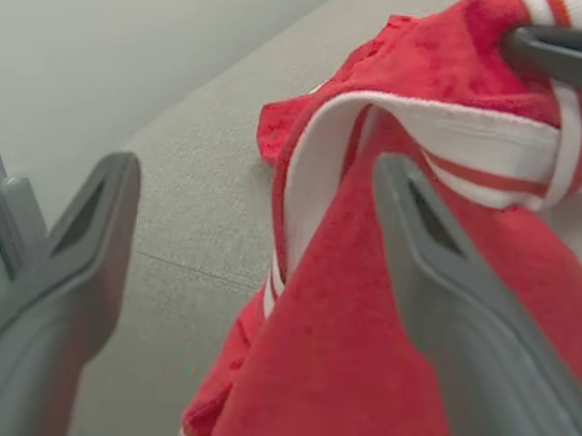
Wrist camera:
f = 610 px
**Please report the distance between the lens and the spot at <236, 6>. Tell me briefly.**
109.5 cm from the camera.

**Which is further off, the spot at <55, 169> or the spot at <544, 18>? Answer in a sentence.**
The spot at <55, 169> sits farther back.

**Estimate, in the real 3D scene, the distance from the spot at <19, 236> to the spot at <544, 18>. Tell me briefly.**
74.6 cm or so.

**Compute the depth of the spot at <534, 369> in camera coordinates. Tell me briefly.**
Roughly 6.7 cm from the viewpoint.

